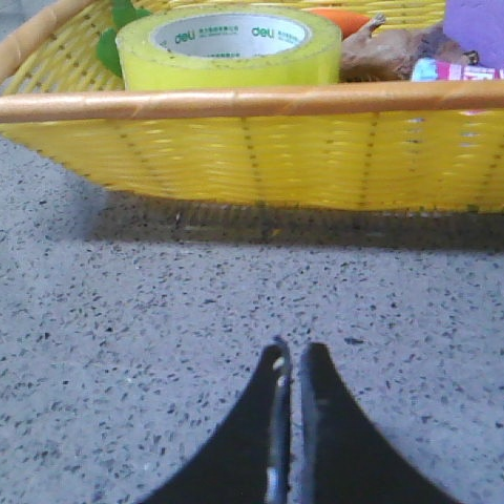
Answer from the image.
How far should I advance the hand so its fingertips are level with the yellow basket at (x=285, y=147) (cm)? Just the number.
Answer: 8.7
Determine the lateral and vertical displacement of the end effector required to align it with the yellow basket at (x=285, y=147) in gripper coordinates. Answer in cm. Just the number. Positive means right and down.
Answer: [-0.1, -3.7]
